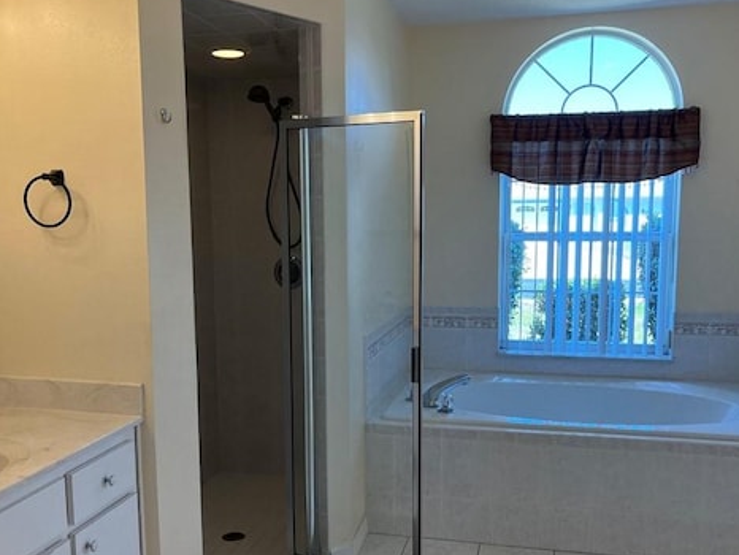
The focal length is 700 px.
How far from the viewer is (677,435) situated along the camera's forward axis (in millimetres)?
3060

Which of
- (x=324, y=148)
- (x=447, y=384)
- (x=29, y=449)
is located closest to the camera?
(x=29, y=449)

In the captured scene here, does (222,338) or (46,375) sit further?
(222,338)

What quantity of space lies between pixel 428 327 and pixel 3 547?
302 cm

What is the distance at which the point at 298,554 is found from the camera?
9.84 ft

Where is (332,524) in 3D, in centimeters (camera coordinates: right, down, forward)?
(-16, 109, 304)

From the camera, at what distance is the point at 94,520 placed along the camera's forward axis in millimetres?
2007

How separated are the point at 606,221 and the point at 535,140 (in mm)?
619

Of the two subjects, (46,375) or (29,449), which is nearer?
(29,449)

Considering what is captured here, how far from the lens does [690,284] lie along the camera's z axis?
402 centimetres

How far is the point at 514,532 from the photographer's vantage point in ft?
10.5

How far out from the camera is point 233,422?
4.07 meters

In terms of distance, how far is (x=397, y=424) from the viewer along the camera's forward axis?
3238 millimetres

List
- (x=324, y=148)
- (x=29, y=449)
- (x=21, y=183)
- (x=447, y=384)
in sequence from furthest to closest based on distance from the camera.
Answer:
(x=447, y=384) > (x=324, y=148) > (x=21, y=183) > (x=29, y=449)

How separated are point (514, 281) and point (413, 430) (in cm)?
172

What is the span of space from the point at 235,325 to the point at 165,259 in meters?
1.75

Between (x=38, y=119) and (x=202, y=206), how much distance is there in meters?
1.68

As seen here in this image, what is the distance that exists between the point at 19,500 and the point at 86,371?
638 mm

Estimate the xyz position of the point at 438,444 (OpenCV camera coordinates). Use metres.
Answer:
(0.32, 0.78, 3.26)

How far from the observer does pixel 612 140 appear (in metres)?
3.97

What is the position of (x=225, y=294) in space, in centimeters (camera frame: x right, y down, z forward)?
(-82, 10, 401)

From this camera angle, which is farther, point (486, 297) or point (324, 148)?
point (486, 297)

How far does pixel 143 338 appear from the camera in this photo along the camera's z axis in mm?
2245
